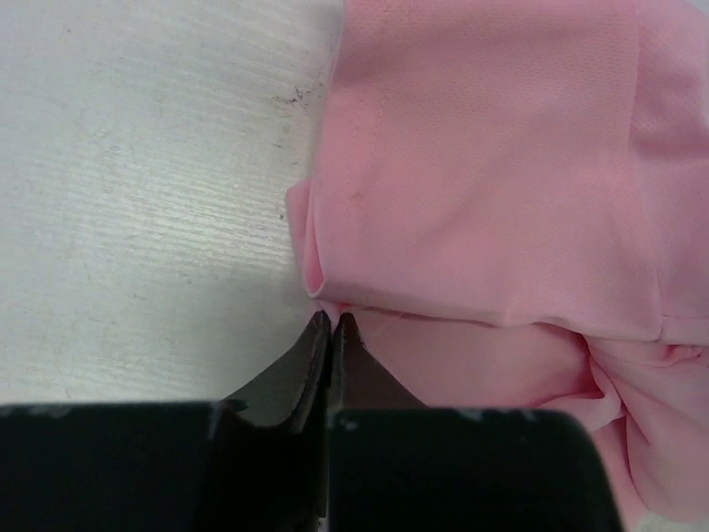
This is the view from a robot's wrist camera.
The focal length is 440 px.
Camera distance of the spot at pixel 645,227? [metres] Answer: 0.162 metres.
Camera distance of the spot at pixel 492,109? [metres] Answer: 0.146 metres.
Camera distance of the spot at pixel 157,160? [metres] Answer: 0.153 metres.
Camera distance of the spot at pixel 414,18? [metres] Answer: 0.134 metres.
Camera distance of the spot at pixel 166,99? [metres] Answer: 0.154 metres.
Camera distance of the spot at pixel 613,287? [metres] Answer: 0.162 metres.
